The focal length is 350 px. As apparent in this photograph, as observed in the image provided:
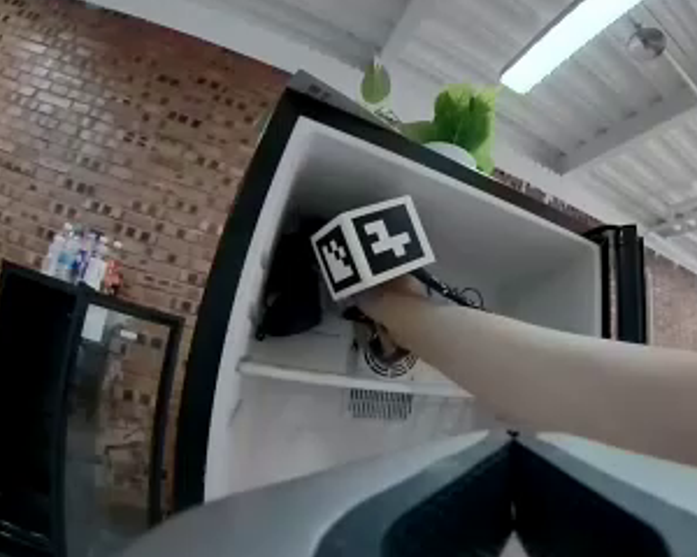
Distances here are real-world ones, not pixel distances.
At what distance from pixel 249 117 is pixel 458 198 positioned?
190.5cm

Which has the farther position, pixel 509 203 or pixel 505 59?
pixel 505 59

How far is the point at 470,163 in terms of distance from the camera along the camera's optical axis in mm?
421

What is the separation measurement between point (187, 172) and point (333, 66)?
107.3 cm

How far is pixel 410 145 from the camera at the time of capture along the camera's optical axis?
0.317m

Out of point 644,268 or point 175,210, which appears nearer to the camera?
point 644,268

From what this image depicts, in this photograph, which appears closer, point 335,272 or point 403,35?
point 335,272

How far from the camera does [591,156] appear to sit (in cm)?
214.1

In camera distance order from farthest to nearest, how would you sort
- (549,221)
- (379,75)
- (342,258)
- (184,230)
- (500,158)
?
1. (500,158)
2. (184,230)
3. (379,75)
4. (549,221)
5. (342,258)

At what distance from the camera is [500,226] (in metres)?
0.369

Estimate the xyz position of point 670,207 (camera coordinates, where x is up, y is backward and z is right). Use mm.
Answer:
(716, -2415, 3046)

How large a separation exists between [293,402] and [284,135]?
30.5cm

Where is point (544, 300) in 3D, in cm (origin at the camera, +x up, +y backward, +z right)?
(-3.2, -42.1, 25.7)

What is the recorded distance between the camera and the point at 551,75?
178.1cm

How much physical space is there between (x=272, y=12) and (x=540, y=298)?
2420mm

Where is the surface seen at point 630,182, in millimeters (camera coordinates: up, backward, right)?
(882, -2337, 2392)

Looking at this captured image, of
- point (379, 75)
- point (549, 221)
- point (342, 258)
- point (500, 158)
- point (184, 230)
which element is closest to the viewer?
point (342, 258)

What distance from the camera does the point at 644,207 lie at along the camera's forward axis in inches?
101.66

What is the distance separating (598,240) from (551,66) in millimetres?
1517

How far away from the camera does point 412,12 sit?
1.610 m

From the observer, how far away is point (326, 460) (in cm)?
43.9

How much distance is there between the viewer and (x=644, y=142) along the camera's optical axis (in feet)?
5.761

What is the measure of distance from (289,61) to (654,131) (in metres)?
2.422
